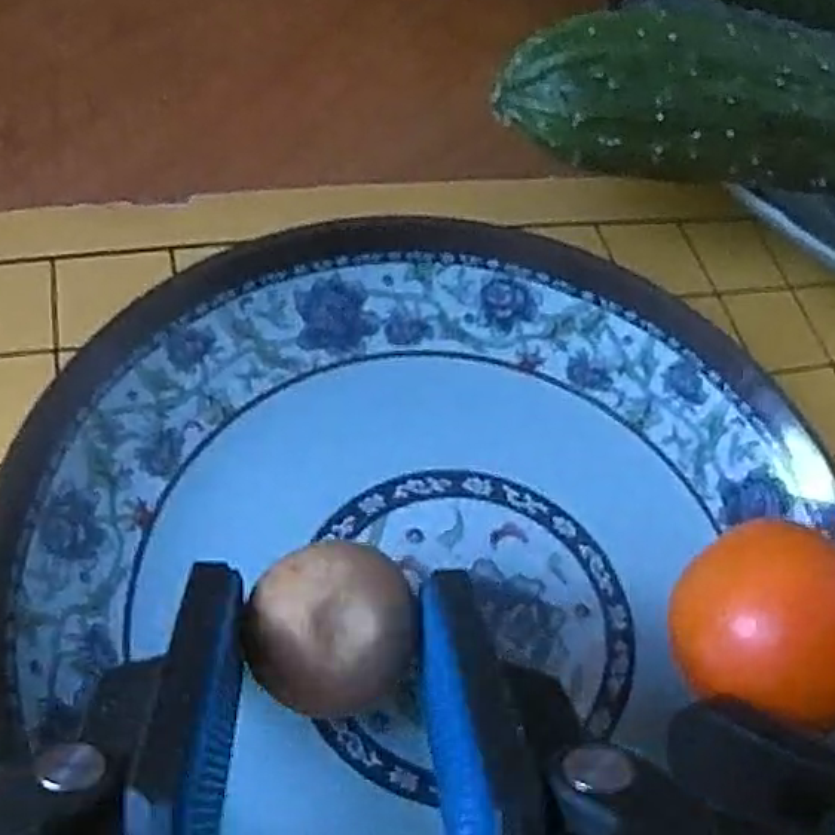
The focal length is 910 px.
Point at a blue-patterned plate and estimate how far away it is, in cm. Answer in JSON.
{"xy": [486, 400], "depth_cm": 16.0}
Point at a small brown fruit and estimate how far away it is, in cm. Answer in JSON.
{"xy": [329, 629], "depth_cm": 11.0}
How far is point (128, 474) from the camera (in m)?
0.139
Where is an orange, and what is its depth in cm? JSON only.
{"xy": [774, 615], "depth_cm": 10.6}
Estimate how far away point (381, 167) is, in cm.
20.4
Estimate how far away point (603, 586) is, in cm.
14.2
